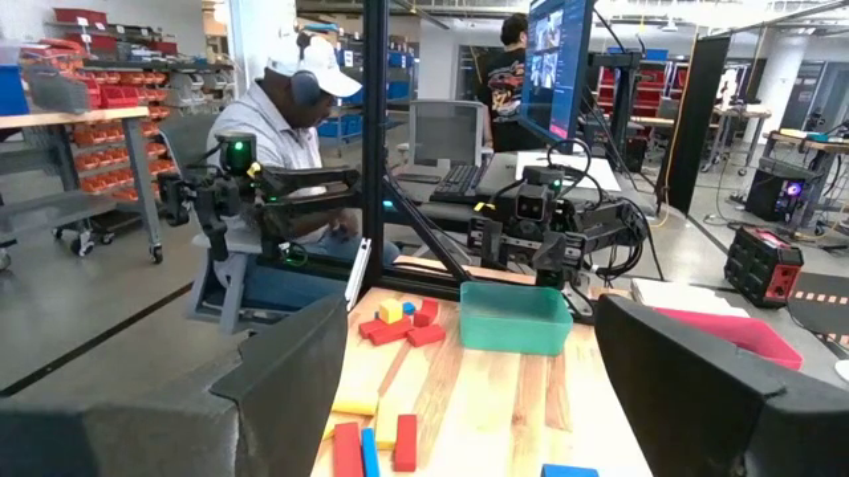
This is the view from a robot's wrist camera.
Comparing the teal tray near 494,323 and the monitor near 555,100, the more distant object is the monitor.
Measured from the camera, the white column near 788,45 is 449.0 cm away.
